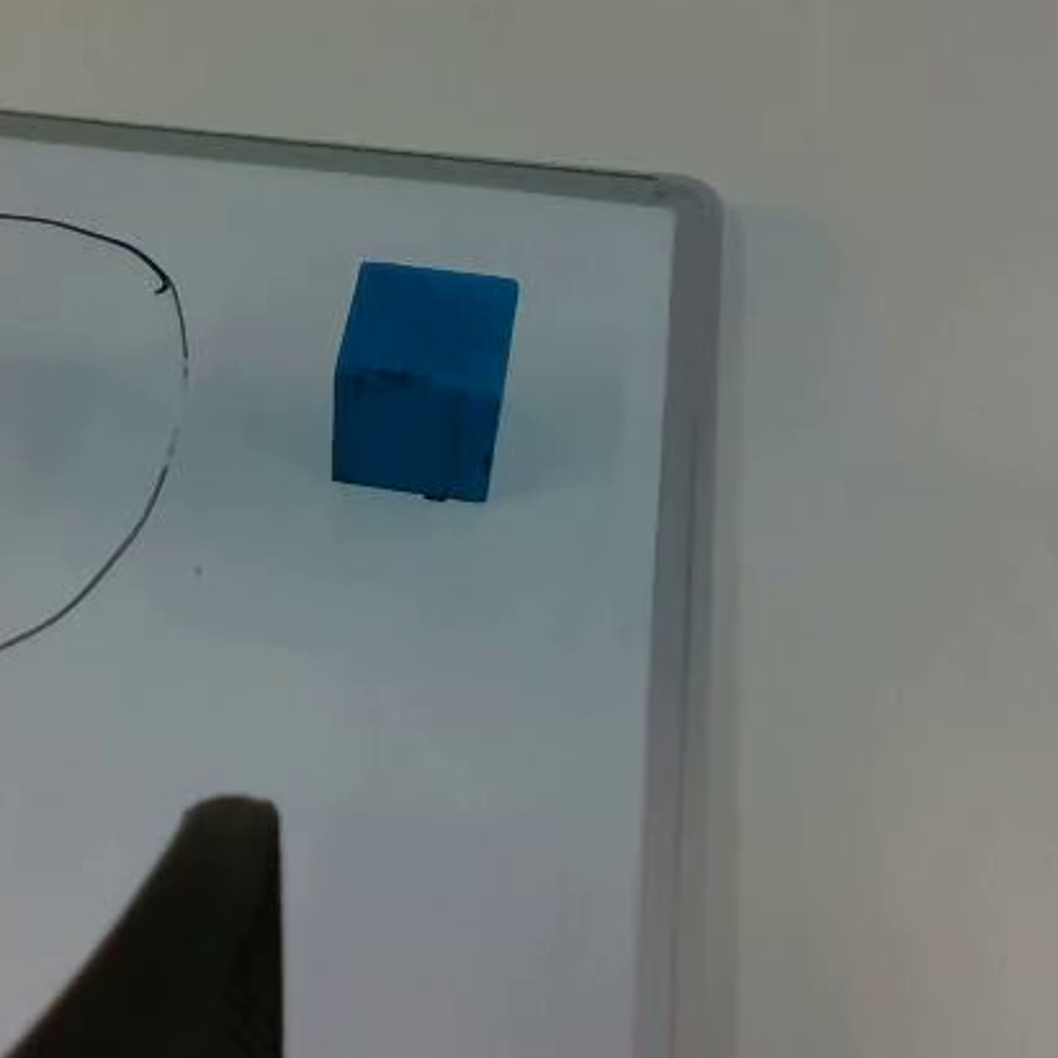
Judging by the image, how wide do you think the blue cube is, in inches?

1.9 in

